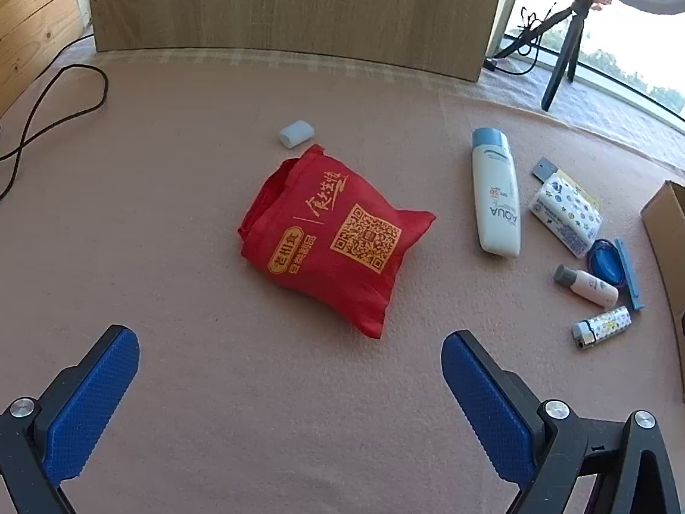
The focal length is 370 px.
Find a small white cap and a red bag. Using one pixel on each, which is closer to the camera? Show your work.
Small white cap: at (296, 133), depth ~ 32.8 cm
Red bag: at (320, 232), depth ~ 22.5 cm
Comparison: 22.5 < 32.8
Closer: red bag
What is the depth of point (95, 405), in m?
0.08
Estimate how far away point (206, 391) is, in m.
0.20
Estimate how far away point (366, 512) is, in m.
0.16
